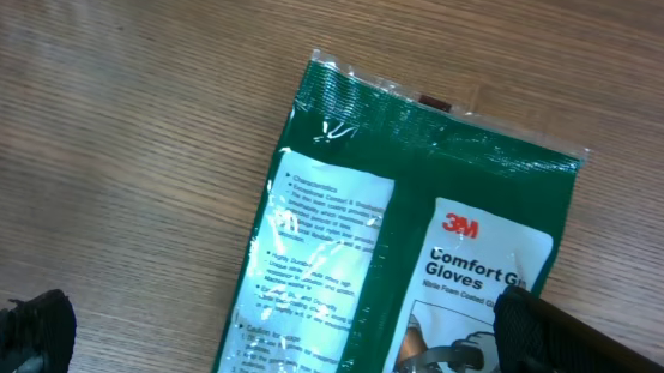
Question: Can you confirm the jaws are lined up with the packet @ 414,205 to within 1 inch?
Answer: no

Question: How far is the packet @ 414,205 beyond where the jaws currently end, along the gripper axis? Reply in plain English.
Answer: About 3.1 inches.

